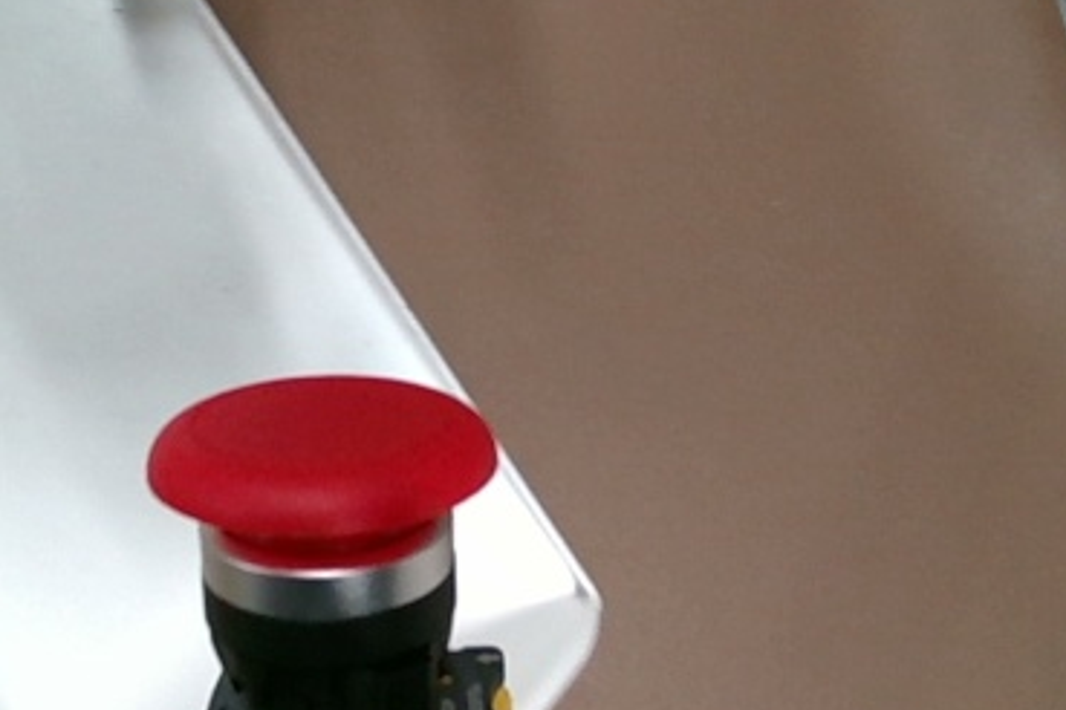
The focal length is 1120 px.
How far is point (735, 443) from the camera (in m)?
0.422
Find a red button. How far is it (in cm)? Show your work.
Position in the image: (313, 471)
Opposite edges: (148, 471), (492, 471)
Span in the image = 492 - 148 = 344 px
True span ~ 4.0 cm
Distance from the camera = focal length * true span / span in the image = 1120 * 4.0 / 344 = 13.0 cm
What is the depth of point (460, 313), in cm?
40.9
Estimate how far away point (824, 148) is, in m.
0.419
